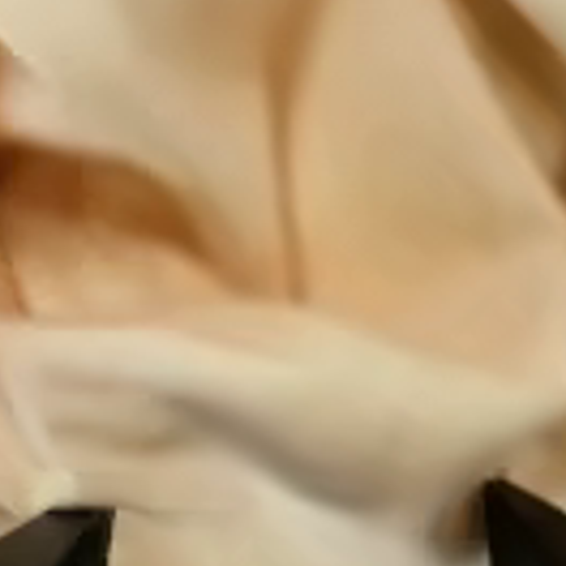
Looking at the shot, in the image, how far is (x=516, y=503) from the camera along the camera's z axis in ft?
0.586

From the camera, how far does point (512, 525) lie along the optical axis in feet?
0.576

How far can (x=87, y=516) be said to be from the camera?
0.172m

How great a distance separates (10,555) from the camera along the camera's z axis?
0.499 ft
